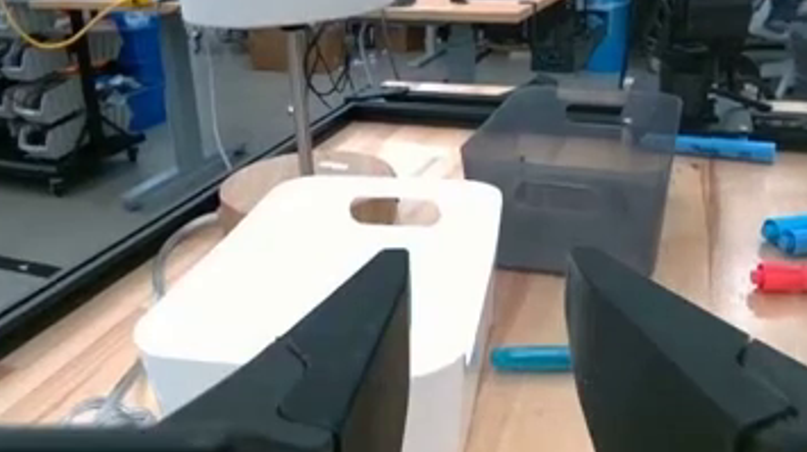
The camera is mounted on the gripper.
Horizontally speaking, is the blue marker located at (514, 357) between the red marker located at (780, 278) and the right edge of the image? Return JSON.

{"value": "no"}

If a crop mistakenly cut the red marker located at (780, 278) out of the photo, which half was kept, right or left? Return JSON.

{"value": "left"}

